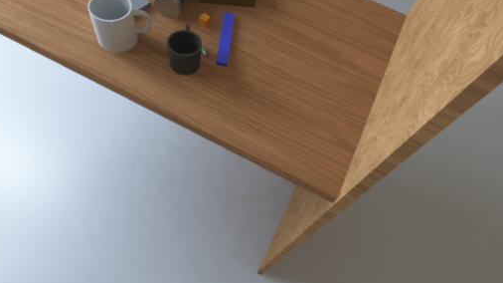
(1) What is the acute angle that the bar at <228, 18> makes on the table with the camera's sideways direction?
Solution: approximately 86 deg
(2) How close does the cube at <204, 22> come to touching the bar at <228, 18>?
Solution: approximately 1 inch
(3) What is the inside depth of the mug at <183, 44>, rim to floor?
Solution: approximately 2 inches
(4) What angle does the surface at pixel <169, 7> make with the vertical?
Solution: approximately 0 deg
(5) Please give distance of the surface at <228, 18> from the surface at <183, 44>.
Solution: approximately 6 inches
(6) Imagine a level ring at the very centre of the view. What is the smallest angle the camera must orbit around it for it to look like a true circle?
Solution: approximately 31 deg
